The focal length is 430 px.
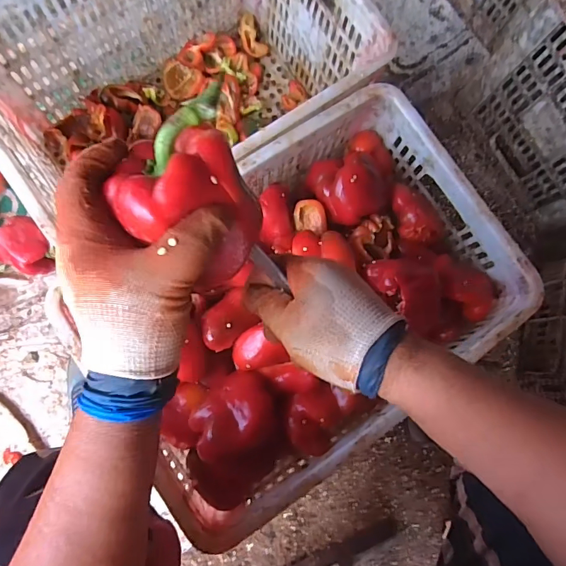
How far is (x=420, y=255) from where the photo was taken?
23.44 inches

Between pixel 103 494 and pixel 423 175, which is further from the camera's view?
pixel 423 175

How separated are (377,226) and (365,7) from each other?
0.975ft

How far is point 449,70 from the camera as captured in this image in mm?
903

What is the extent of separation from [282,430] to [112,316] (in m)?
0.338

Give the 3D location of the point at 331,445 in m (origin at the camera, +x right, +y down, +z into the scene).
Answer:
(0.058, 0.192, 0.507)

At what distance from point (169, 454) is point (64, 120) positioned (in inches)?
24.06

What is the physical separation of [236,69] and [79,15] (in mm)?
280

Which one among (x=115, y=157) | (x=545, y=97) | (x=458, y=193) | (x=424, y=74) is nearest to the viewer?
(x=115, y=157)

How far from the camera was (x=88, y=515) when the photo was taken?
0.784 ft

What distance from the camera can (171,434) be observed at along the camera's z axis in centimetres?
52.2

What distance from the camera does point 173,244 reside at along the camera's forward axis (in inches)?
9.35

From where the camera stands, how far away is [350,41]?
2.113 feet

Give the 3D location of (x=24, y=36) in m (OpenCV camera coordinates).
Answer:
(-0.365, -0.348, 0.606)

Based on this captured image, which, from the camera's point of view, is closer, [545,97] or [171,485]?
[171,485]

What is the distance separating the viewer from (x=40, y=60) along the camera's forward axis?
65.4cm

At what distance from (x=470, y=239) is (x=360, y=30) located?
1.094ft

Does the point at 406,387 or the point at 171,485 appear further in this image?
the point at 171,485

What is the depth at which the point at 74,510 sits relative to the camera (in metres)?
0.239

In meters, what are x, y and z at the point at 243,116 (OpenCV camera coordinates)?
(-0.075, -0.318, 0.817)

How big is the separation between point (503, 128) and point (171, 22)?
2.084 feet

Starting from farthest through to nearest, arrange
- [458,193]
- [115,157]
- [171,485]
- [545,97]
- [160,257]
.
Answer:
[545,97]
[458,193]
[171,485]
[115,157]
[160,257]

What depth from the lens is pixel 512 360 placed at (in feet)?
2.635
